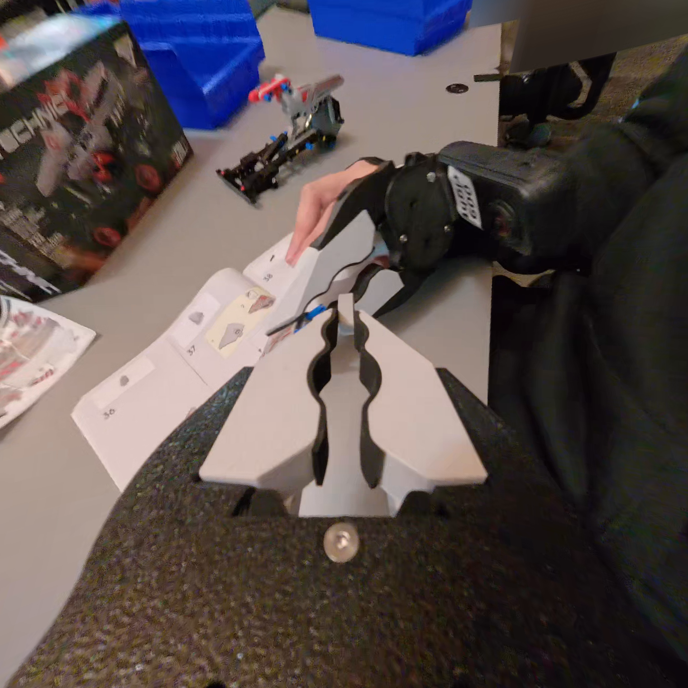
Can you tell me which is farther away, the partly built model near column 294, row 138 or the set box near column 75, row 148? The partly built model
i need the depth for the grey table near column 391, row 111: 0.450 metres
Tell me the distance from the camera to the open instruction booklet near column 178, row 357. 0.262 metres
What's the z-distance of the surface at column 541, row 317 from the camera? 0.294 metres
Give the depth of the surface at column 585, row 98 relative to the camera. 0.924 metres
